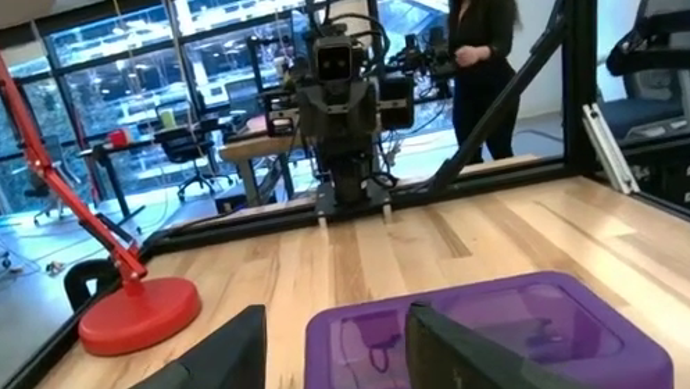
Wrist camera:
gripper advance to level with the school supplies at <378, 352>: 17.9 cm
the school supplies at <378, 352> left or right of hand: right
